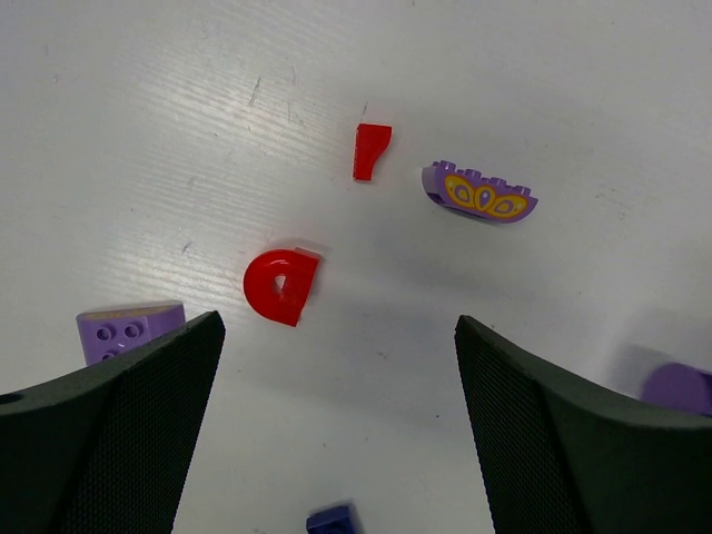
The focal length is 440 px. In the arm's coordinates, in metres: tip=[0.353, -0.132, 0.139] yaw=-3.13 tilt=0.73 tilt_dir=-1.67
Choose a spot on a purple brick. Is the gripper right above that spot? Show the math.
Purple brick: pixel (109, 333)
Spot straight below the gripper: (327, 265)
Offset right in the image ≈ -0.127 m
Offset up in the image ≈ -0.037 m
Image right, in the arm's axes = (cos(yaw), sin(yaw)) = (cos(-3.13), sin(-3.13)) = (-1.000, -0.012)
Image up, in the arm's axes = (-sin(yaw), cos(yaw)) = (0.012, -1.000)
Move = offset right * image right + offset up * image up = -0.127 * (-1.000, -0.012) + (-0.037) * (0.012, -1.000) = (0.127, 0.039) m
New position = tip + move = (0.353, -0.132) + (0.127, 0.039) = (0.480, -0.093) m
Distance to move = sqrt(0.127^2 + 0.039^2) = 0.133 m
Lined up (within 0.02 m)? 0.133 >= 0.02, so no
